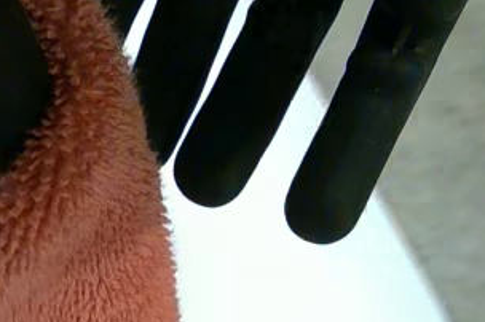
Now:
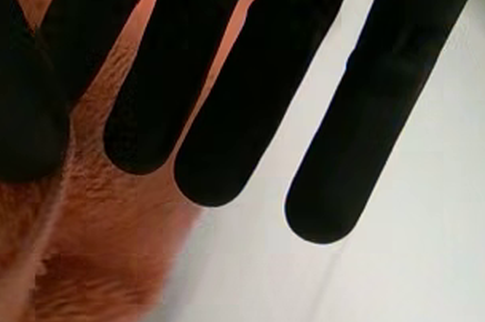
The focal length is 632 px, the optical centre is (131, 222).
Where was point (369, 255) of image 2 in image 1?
out of view
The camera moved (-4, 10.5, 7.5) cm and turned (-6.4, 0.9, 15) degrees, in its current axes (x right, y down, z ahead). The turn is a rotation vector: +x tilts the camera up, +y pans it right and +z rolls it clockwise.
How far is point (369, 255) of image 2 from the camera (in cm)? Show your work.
In image 1: out of view, so can't triangulate
Depth: about 32.2 cm
